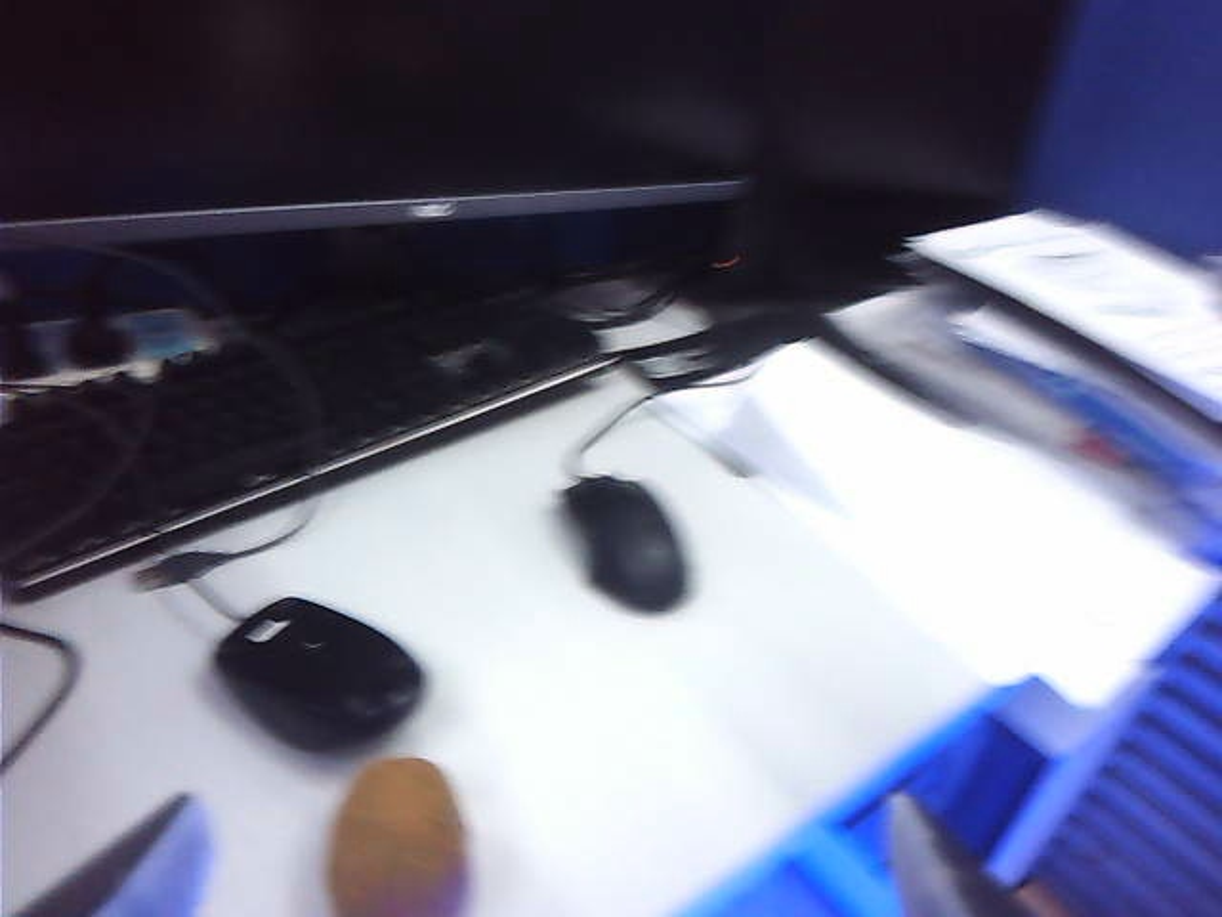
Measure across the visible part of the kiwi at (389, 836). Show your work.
True size ≈ 4.8 cm
Edge pixels: (329, 836), (464, 836)
Size in pixels = 464 - 329 = 135 px
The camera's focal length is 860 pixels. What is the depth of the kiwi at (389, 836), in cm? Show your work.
Depth = focal length · true size / size in pixels = 860 · 4.8 / 135 = 30.6 cm
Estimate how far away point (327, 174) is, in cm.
56.2
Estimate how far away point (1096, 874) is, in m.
1.108
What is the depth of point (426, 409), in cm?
59.0
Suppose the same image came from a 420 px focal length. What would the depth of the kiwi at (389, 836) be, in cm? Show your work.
Depth = focal length · true size / size in pixels = 420 · 4.8 / 135 = 14.9 cm
